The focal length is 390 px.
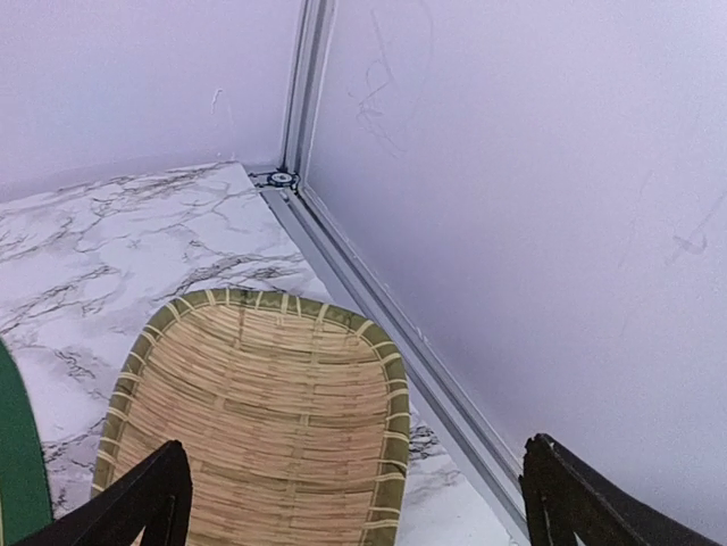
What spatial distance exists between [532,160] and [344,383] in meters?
0.188

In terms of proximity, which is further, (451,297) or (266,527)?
(451,297)

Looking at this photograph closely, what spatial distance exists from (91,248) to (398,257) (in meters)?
0.302

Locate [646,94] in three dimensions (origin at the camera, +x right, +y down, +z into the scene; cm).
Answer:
(15.4, -9.2, 15.3)

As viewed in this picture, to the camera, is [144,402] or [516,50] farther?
[516,50]

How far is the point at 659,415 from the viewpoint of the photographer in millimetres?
171

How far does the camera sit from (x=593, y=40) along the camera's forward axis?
16.9 centimetres

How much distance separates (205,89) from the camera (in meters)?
0.416

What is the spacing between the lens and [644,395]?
0.181 metres

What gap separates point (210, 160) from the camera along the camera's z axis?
1.586ft

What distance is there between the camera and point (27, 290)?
25.7cm

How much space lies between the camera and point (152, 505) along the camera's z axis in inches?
2.83

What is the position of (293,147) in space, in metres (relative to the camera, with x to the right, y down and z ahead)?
(-0.083, -0.166, 0.509)

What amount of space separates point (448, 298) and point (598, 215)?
0.514 feet

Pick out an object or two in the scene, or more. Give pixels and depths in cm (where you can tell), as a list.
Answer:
- tan woven tray [260,422]: 21.4 cm
- metal frame rail [375,307]

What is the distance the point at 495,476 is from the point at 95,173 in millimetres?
525

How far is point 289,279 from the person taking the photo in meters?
0.335
